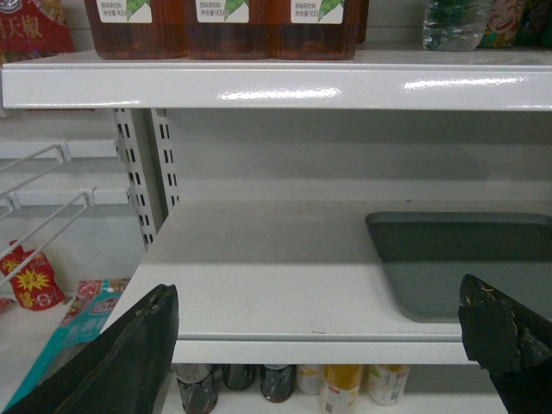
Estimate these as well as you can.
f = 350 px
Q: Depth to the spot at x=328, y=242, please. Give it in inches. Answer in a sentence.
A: The scene depth at the spot at x=328, y=242 is 22.4 in.
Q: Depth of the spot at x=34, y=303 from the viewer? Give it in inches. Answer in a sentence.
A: Along the camera's viewing axis, the spot at x=34, y=303 is 28.7 in out.
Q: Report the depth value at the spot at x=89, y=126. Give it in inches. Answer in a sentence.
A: In camera coordinates, the spot at x=89, y=126 has a depth of 23.6 in.
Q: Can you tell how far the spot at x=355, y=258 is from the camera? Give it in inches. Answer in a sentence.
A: The scene depth at the spot at x=355, y=258 is 20.9 in.
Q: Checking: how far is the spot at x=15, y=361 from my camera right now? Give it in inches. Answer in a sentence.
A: The estimated depth of the spot at x=15, y=361 from the camera is 24.8 in.
